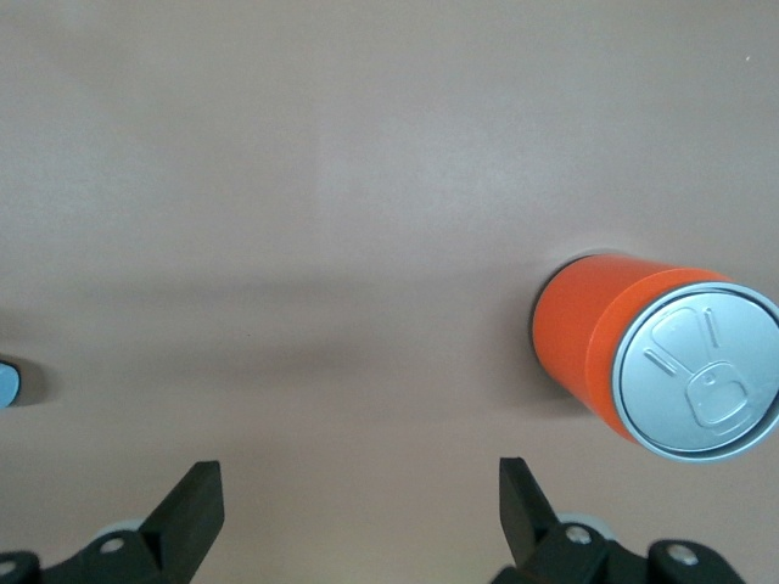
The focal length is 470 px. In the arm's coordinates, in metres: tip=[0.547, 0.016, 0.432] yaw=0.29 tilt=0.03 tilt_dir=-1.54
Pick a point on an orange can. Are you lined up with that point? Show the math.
Orange can: at (666, 347)
Spot straight below the gripper: (383, 290)
Offset right in the picture ~ 0.247 m
Offset up in the picture ~ -0.025 m
Picture right, in the arm's axes = (cos(yaw), sin(yaw)) = (cos(0.29), sin(0.29)) = (0.958, 0.286)
Picture up, in the arm's axes = (-sin(yaw), cos(yaw)) = (-0.286, 0.958)
Move = offset right * picture right + offset up * picture up = 0.247 * (0.958, 0.286) + (-0.025) * (-0.286, 0.958) = (0.244, 0.047) m
Target = tip + move = (0.547, 0.016) + (0.244, 0.047) = (0.791, 0.063) m
Distance to move = sqrt(0.244**2 + 0.047**2) = 0.248 m
Lined up (within 0.02 m)? 0.248 >= 0.02, so no
